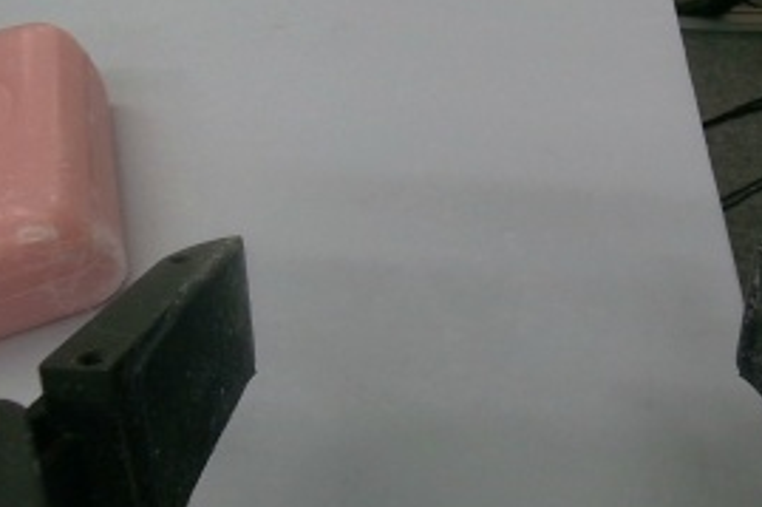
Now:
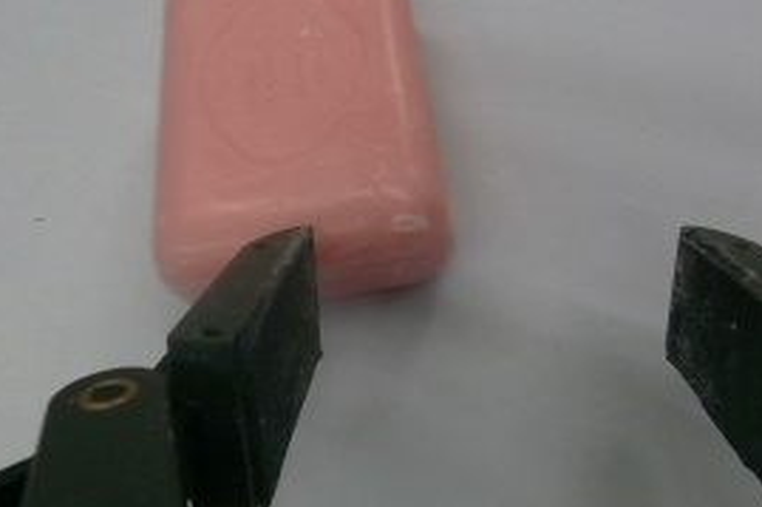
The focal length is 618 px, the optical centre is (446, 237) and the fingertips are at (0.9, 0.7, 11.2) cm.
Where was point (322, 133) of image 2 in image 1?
out of view
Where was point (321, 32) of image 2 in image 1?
out of view
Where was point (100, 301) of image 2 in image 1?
out of view
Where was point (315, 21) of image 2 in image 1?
out of view
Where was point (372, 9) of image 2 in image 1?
[30, 72]
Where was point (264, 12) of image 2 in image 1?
out of view
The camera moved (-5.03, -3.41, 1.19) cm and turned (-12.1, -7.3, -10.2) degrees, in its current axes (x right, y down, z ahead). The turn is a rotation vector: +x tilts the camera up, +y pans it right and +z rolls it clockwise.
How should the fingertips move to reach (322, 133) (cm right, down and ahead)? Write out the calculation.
Same point in image 1: out of view, so can't triangulate
Depth ~ 10.9 cm
Right of the camera = (x - centre x) * depth / focal length = (322 - 446) * 10.9 / 618 = -2.2 cm
Down from the camera = (y - centre y) * depth / focal length = (133 - 237) * 10.9 / 618 = -1.8 cm
Offset = (right, down, depth) - fingertips = (-2.2, -1.8, 10.9) - (0.9, 0.7, 11.2) = (-3.1, -2.5, -0.3) cm
Between the fingers? no
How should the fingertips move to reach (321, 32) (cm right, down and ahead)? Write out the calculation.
Same point in image 1: out of view, so can't triangulate
Depth ~ 11.9 cm
Right of the camera = (x - centre x) * depth / focal length = (321 - 446) * 11.9 / 618 = -2.4 cm
Down from the camera = (y - centre y) * depth / focal length = (32 - 237) * 11.9 / 618 = -3.9 cm
Offset = (right, down, depth) - fingertips = (-2.4, -3.9, 11.9) - (0.9, 0.7, 11.2) = (-3.3, -4.6, 0.7) cm
Between the fingers? no
